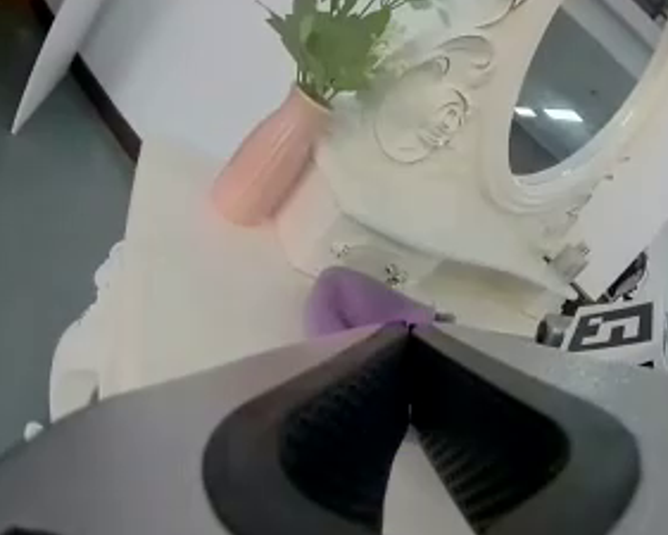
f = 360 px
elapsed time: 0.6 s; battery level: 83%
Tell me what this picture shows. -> A gripper's dark jaws reach toward a purple item on a cream dressing table with a mirror and a pink vase of greenery.
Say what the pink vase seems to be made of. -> It looks like it is made of smooth, glazed ceramic.
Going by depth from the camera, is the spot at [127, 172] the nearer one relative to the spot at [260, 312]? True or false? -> False.
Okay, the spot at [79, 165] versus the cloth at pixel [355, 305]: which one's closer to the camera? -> The cloth at pixel [355, 305] is closer to the camera.
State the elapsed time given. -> The elapsed time is 0.6 seconds.
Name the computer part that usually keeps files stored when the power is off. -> The hard drive or SSD
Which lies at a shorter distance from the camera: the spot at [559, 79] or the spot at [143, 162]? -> It looks like the spot at [143, 162] is nearer.
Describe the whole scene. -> A cream vanity table with carved decoration and an oval mirror fills much of the view, with a pink vase of green leaves standing on it. A soft-looking purple item lies by the tips of a grey and black gripper in the foreground. A grey floor is visible on the left, and a black-and-white marker is on the right.
